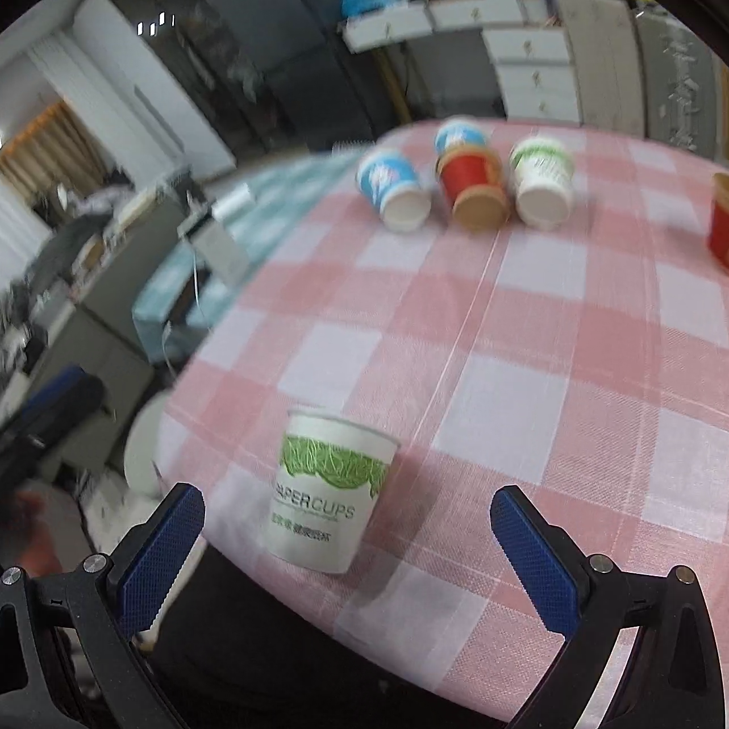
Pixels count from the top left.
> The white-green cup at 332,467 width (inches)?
2.3 inches.
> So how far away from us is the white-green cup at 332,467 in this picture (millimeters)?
180 millimeters.
